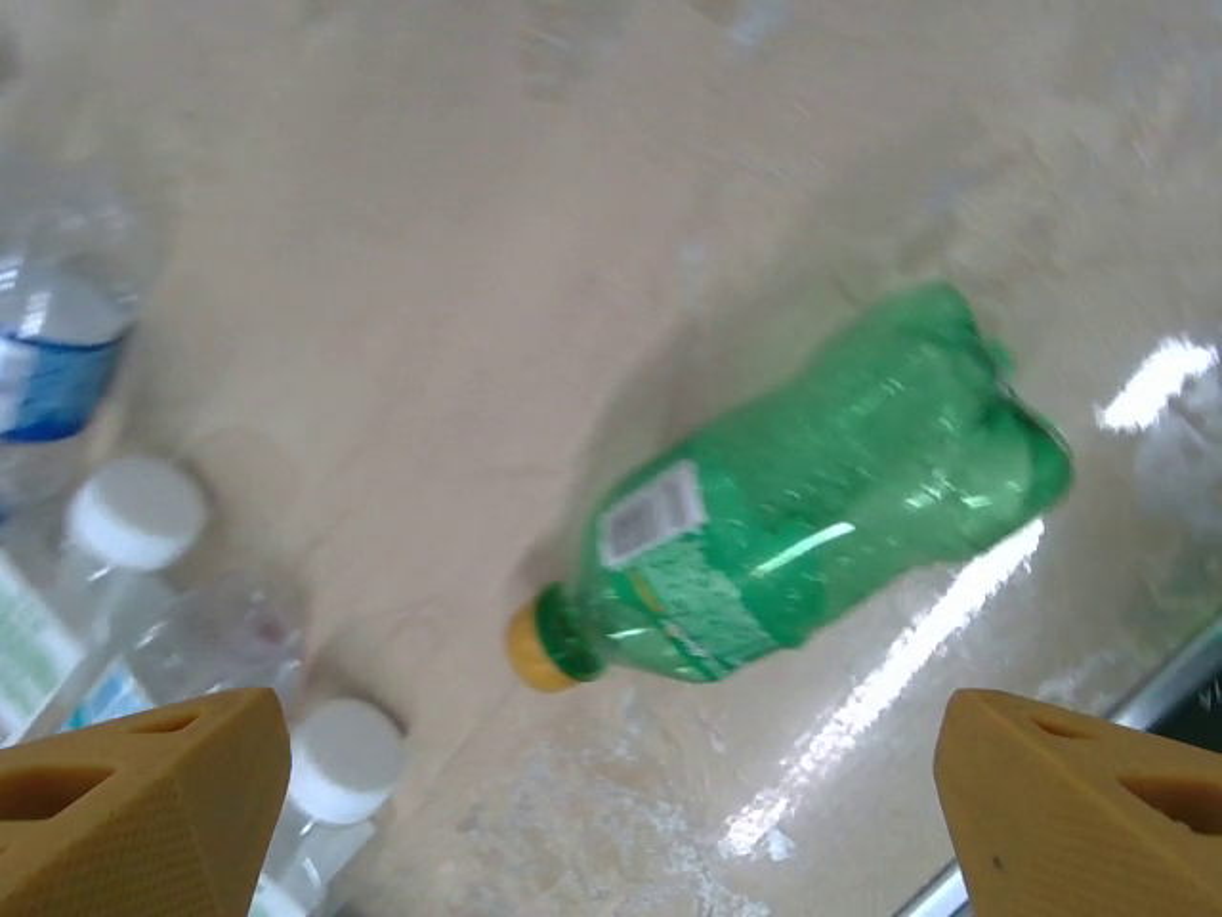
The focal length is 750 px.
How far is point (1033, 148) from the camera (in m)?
0.19
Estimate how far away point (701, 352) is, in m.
0.23
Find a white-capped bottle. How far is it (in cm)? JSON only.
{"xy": [346, 746], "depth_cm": 26.0}
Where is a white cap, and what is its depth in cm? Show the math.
Location: (138, 514)
Edges: (109, 562), (166, 463)
Size in the image = √((166 - 109)² + (562 - 463)²) = 114 px
Actual size ≈ 4.1 cm
Depth = focal length · actual size / size in the image = 750 · 4.1 / 114 = 27.0 cm
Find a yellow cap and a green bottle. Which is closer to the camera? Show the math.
Yellow cap: at (531, 663), depth ≈ 22.5 cm
Green bottle: at (898, 457), depth ≈ 15.9 cm
Compare the depths: 15.9 < 22.5
Answer: green bottle
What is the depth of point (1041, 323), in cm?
19.9
